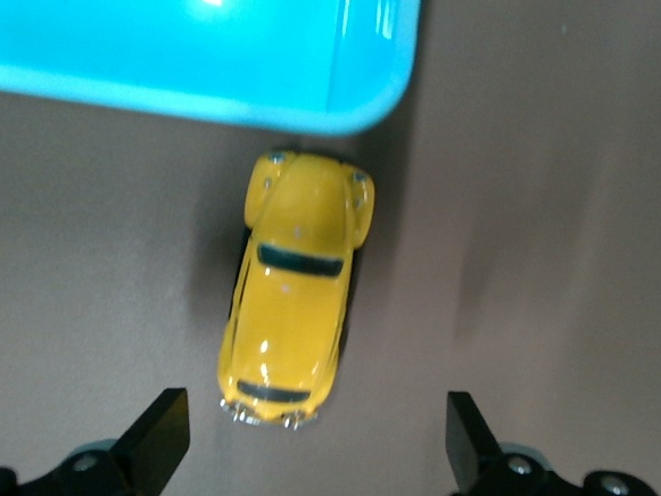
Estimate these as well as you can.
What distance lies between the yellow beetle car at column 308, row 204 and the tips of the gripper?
0.073 m
